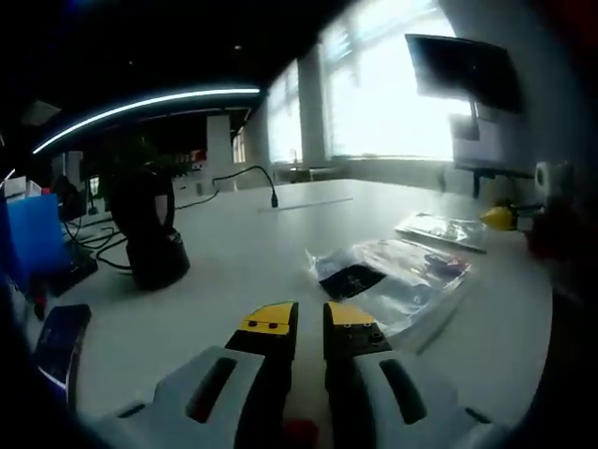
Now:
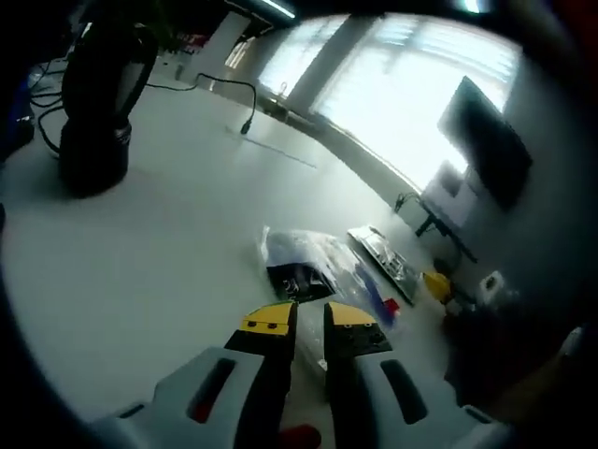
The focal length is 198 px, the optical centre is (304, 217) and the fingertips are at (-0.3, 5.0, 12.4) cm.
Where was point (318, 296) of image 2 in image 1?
[369, 286]
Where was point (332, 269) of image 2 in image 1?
[381, 261]
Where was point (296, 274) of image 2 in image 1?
[347, 277]
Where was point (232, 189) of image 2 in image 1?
[278, 245]
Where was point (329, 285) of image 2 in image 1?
[379, 274]
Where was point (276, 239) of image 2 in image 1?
[323, 261]
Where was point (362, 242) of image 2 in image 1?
[409, 230]
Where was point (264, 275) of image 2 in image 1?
[318, 288]
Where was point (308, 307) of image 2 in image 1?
[361, 296]
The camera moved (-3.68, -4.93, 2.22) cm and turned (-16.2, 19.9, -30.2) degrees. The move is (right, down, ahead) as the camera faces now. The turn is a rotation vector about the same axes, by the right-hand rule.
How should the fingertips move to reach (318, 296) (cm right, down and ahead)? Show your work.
In image 1: (369, 286)
Lens distortion: small
Without the rotation = (369, 286) rotated by (16.2, -19.9, 30.2) degrees = (273, 232)
Parallax in y = 232 - 296 = -64 px
Pixels from centre = 232 - 217 = 15 px
Depth = (focal length * move down - pixels from centre * move ahead) / parallax = (198 * (-4.93) - 15 * 2.22) / (-64) = (-976.14 - 33.3) / (-64) = -1009.44 / (-64) = 15.8 cm
Right of the camera ~ 1.2 cm
Down from the camera ~ 6.7 cm
From the fingertips = (right, down, depth) - fingertips = (1.2, 6.7, 15.8) - (-0.3, 5.0, 12.4) = (1.5, 1.7, 3.4) cm
Between the fingers? no
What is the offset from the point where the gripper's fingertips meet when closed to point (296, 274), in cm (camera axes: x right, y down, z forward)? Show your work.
In image 1: (347, 277)
Lens distortion: small
Without the rotation = (347, 277) rotated by (16.2, -19.9, 30.2) degrees = (259, 217)
Parallax in y = 217 - 274 = -57 px
Pixels from centre = 217 - 217 = 0 px
Depth = (focal length * move down - pixels from centre * move ahead) / parallax = (198 * (-4.93) - 0 * 2.22) / (-57) = (-976.14 - 0) / (-57) = -976.14 / (-57) = 17.1 cm
Right of the camera ~ -0.7 cm
Down from the camera ~ 5.1 cm
From the fingertips = (right, down, depth) - fingertips = (-0.7, 5.1, 17.1) - (-0.3, 5.0, 12.4) = (-0.4, 0.1, 4.7) cm
Between the fingers? no
